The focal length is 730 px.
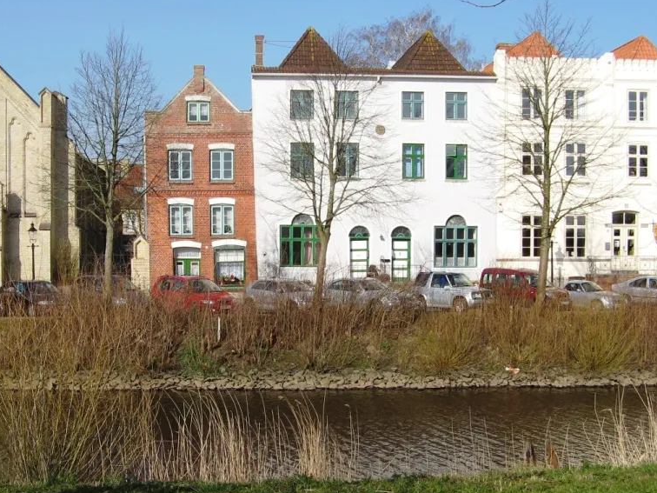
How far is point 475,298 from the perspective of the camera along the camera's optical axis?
86.3ft

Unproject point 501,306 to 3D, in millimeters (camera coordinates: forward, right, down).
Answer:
(20263, 4703, 1632)

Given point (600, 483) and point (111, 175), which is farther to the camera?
point (111, 175)

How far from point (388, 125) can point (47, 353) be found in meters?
28.5

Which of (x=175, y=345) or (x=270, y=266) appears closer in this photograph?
(x=175, y=345)

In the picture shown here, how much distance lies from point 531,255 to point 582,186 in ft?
14.1

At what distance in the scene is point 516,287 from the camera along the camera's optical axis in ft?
69.6

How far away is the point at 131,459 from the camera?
939 centimetres

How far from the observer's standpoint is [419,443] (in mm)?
13443

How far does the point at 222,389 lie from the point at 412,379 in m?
4.93

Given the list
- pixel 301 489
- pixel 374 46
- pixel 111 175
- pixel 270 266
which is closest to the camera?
pixel 301 489

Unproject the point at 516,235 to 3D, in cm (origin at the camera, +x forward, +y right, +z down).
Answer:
(3843, 966, -58)

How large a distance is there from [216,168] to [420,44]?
12588 millimetres

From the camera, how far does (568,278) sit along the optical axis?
35321 millimetres

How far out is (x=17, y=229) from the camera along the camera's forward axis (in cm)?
3871

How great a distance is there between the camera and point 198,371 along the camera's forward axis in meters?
18.5

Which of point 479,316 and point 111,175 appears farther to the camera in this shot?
point 111,175

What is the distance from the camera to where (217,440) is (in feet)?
34.5

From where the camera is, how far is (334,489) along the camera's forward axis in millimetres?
7441

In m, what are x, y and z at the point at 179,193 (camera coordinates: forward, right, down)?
(36.77, -7.54, -2.68)

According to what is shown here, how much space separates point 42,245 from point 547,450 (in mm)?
33765

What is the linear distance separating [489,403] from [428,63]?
81.5ft

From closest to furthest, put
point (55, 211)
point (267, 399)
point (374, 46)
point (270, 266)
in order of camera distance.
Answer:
point (267, 399)
point (270, 266)
point (55, 211)
point (374, 46)
